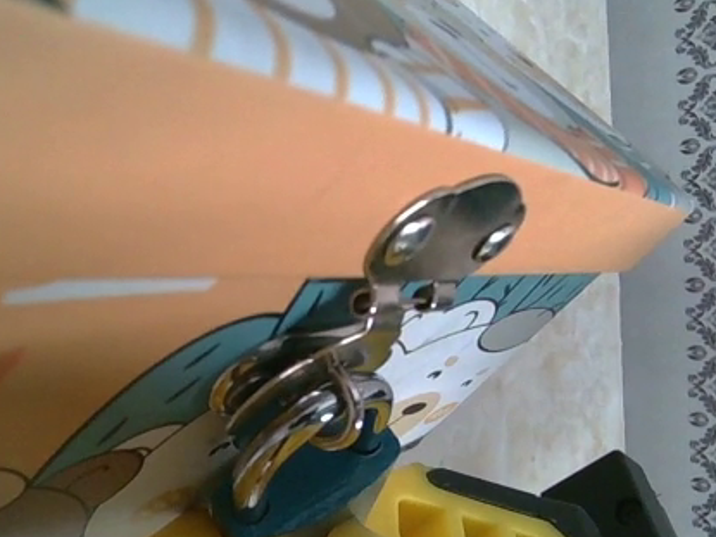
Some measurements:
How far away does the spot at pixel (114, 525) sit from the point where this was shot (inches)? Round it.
~3 inches
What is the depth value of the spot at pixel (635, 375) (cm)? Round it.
~65 centimetres
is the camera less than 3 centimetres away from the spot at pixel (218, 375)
No
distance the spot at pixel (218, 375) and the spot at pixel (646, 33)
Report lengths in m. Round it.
~0.66 metres
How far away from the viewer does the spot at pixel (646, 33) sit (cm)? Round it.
~64 centimetres
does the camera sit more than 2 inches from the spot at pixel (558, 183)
Yes
